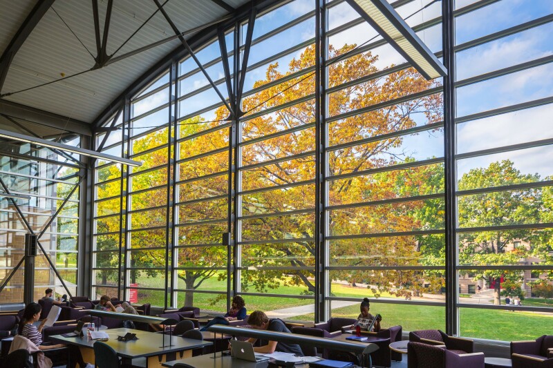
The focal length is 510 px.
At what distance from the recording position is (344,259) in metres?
10.5

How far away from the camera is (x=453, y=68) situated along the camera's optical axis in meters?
8.76

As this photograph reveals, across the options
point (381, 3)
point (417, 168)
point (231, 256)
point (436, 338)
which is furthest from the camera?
point (231, 256)

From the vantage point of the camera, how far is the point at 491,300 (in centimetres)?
821

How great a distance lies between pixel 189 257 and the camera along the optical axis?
14.4 meters

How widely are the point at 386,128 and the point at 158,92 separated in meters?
8.58

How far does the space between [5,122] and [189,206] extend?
7.34 metres

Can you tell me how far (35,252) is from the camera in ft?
52.5

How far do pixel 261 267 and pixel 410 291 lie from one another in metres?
4.04

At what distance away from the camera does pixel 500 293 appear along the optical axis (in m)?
8.16

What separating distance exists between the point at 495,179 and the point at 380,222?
93.1 inches

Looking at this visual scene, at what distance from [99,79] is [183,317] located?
905cm

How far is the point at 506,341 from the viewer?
804 centimetres

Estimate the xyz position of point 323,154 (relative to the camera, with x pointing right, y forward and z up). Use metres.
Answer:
(1.00, 10.79, 0.63)

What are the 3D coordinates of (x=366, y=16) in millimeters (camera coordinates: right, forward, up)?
(1029, 5855, 1923)

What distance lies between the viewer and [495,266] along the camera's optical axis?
26.9ft

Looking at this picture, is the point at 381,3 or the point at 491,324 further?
the point at 491,324

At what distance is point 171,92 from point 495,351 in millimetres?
11154

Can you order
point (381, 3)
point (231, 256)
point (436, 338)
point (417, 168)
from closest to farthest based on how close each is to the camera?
point (381, 3) → point (436, 338) → point (417, 168) → point (231, 256)

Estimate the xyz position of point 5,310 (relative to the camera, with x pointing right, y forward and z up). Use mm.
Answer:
(-8535, 16062, -3989)

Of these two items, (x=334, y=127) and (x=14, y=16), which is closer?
(x=334, y=127)

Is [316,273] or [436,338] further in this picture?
[316,273]

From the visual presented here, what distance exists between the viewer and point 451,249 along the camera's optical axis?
840 cm
